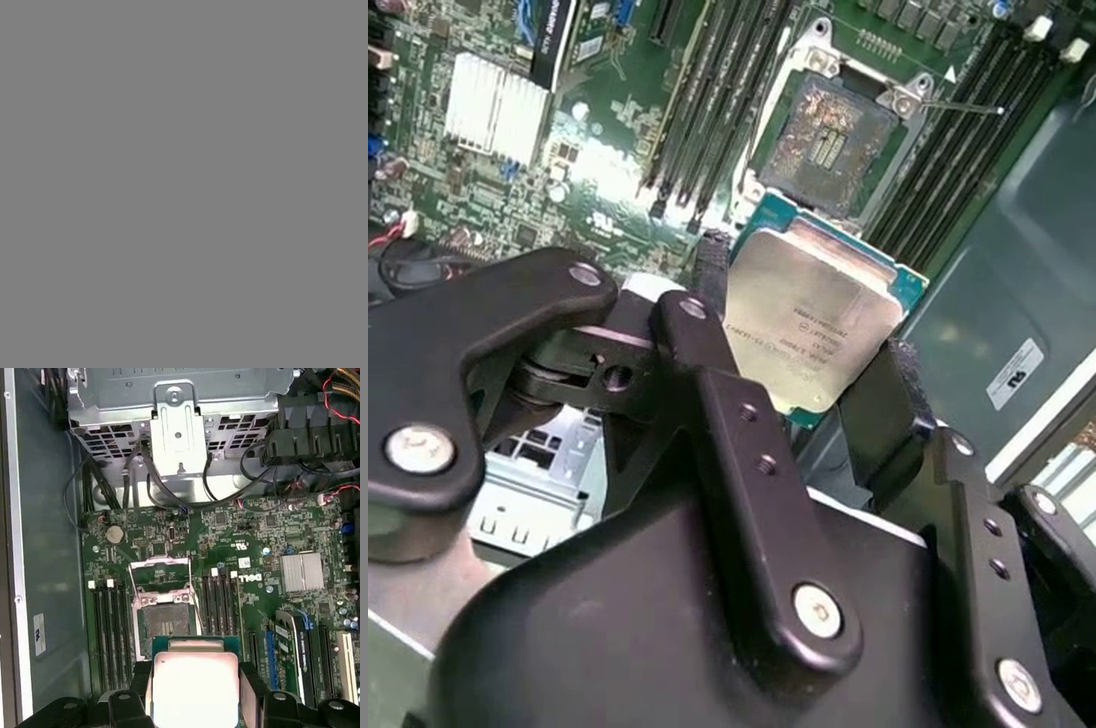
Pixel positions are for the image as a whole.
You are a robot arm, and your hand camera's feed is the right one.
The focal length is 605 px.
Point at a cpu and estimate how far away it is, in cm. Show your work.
Pixel: (814, 321)
Endpoints: (727, 270), (873, 357)
Size in the image = sqrt((873 - 727)**2 + (357 - 270)**2) = 170 px
Physical size ~ 4.2 cm
Depth = focal length * physical size / size in the image = 605 * 4.2 / 170 = 14.9 cm
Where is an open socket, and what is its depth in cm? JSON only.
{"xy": [829, 139], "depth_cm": 30.3}
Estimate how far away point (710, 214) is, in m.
0.325
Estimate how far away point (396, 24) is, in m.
0.282
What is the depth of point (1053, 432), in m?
0.214
